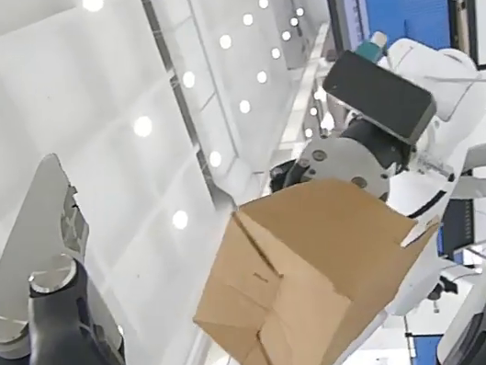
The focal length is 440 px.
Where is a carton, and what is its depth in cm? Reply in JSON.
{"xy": [310, 279], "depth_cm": 21.3}
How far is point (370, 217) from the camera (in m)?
0.28
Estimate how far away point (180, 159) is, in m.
4.73
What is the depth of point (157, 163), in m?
4.46
